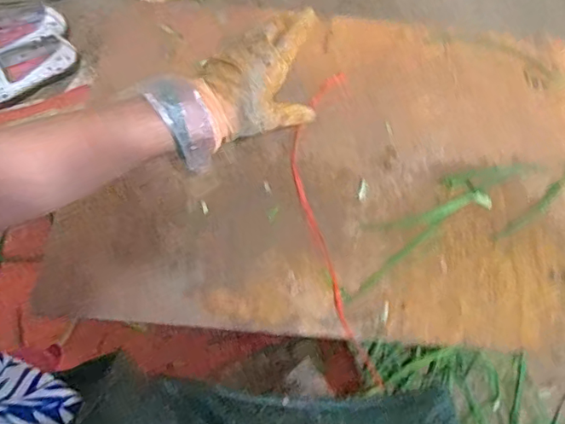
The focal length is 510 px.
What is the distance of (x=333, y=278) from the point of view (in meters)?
0.537

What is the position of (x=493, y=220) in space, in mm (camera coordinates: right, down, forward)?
(235, 9, 541)

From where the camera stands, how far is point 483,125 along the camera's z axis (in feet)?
1.896

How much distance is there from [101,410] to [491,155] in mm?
459

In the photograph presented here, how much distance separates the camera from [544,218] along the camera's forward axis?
0.536 meters

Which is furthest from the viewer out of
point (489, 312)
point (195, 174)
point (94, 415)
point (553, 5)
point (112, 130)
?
point (553, 5)

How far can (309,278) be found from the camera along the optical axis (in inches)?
21.24

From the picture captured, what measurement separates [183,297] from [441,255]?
275 millimetres

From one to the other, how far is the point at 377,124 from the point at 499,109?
0.497 ft

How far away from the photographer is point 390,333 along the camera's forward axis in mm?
518

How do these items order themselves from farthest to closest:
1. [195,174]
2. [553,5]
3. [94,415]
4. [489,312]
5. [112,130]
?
[553,5]
[195,174]
[489,312]
[112,130]
[94,415]

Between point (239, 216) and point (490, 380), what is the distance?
0.524 m

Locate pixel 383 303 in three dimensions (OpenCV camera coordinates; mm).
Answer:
(107, 94, 525)

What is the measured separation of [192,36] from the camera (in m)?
0.640

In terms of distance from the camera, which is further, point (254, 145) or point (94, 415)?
point (254, 145)

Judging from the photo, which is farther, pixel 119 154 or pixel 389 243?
pixel 389 243

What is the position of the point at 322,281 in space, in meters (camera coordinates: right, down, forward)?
(0.044, 0.072, 0.537)

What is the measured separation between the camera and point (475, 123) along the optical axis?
1.902 ft

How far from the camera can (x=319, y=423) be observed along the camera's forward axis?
1.592 ft

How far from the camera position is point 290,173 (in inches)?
22.45

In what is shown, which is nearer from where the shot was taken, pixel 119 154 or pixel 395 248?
pixel 119 154

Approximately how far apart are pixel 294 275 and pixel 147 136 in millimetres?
214

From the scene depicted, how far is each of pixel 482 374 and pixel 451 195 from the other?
1.318ft
